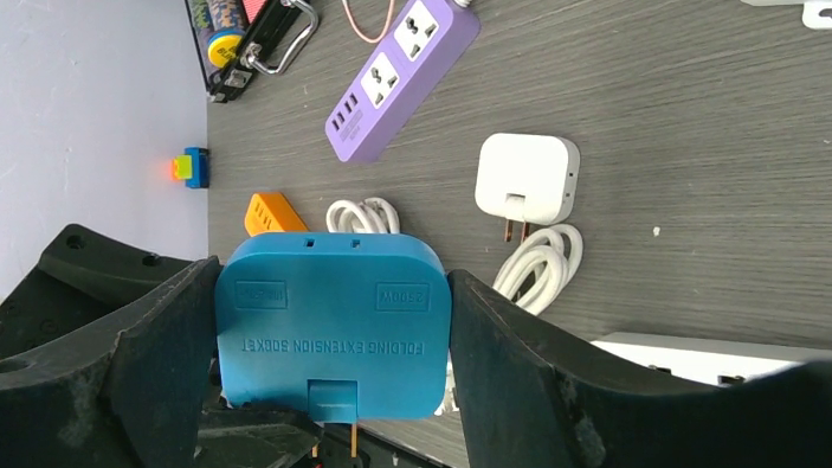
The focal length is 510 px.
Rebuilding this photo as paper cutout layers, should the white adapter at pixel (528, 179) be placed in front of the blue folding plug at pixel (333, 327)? No.
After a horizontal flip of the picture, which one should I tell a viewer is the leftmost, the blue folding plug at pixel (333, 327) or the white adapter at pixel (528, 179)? The white adapter.
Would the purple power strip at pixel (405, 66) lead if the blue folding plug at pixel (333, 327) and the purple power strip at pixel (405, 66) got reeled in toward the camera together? No.
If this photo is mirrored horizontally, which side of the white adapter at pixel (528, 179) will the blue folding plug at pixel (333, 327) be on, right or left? Right.
